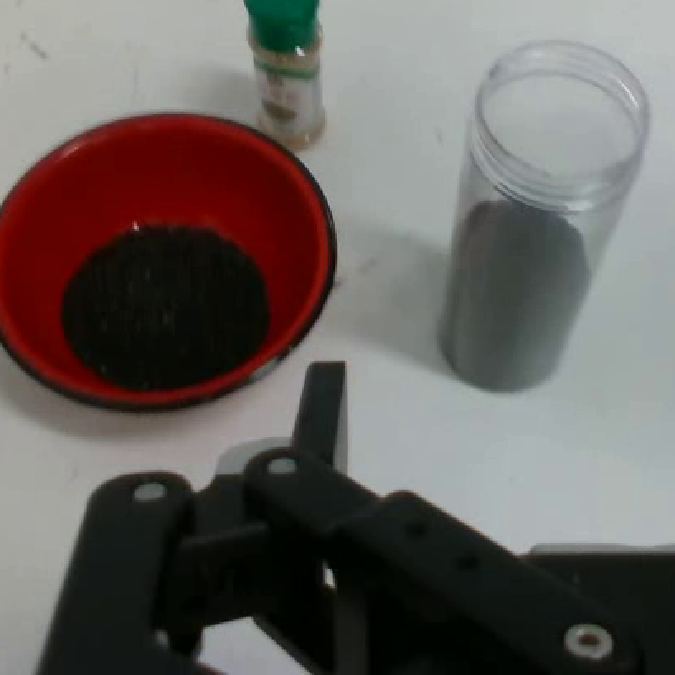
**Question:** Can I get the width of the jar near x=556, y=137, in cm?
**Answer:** It measures about 6.0 centimeters.

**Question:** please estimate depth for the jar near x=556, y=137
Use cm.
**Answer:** Depth: 36.0 centimeters.

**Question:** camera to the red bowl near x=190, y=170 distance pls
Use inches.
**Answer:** About 20.0 inches from the camera.

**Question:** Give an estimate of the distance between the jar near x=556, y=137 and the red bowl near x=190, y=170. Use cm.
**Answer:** I'd say 22.0 centimeters.

